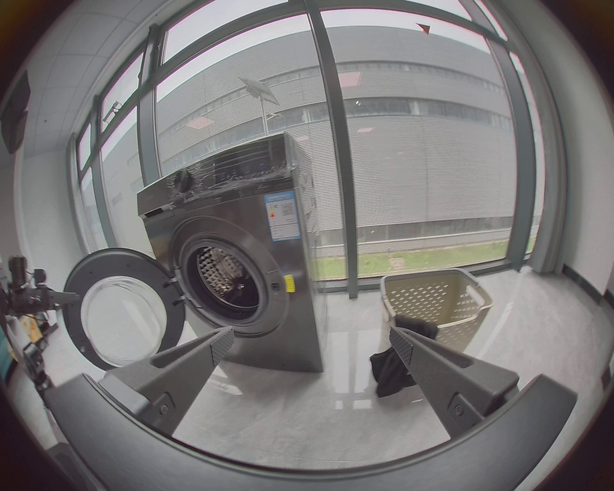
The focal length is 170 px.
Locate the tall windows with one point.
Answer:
(416,160)

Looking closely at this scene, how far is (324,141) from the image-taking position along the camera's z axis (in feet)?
2.742

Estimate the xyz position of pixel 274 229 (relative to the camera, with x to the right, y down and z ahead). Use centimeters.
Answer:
(-7.5, -3.6, 38.3)

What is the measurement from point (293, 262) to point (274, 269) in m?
0.060

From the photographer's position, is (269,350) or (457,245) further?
(457,245)

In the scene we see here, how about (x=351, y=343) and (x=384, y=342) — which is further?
(x=351, y=343)

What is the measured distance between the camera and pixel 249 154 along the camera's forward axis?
1.073 ft

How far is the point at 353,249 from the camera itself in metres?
0.915

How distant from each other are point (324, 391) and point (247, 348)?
0.351 m

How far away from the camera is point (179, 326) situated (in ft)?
1.606

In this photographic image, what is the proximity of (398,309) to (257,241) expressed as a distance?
652 millimetres

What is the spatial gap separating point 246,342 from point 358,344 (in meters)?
0.511

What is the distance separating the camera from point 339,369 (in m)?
0.603

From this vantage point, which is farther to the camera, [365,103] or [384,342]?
[365,103]

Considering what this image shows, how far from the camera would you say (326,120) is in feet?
2.596

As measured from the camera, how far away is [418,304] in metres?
0.622

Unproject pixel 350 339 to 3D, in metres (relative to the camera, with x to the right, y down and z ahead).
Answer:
(0.213, 0.466, 0.744)

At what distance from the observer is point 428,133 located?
2.376 feet
